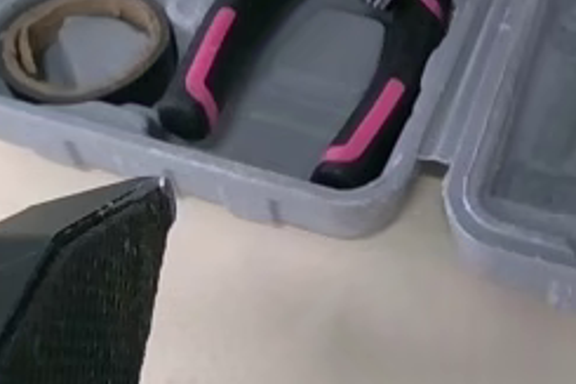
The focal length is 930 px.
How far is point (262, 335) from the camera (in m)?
0.198
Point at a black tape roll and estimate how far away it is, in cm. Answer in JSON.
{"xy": [34, 27], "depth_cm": 24.2}
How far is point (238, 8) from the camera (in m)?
0.237
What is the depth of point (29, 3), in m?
0.247
